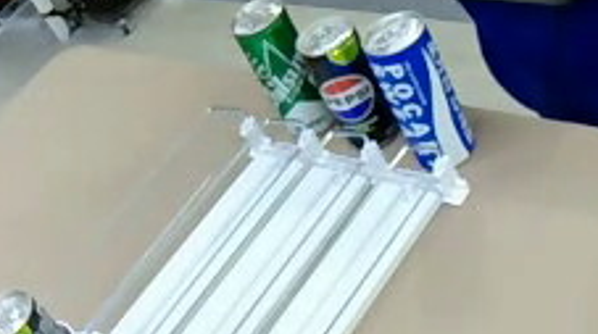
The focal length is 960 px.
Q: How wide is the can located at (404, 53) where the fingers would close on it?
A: 4.9cm
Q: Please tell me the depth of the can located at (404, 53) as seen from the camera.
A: 70.8cm
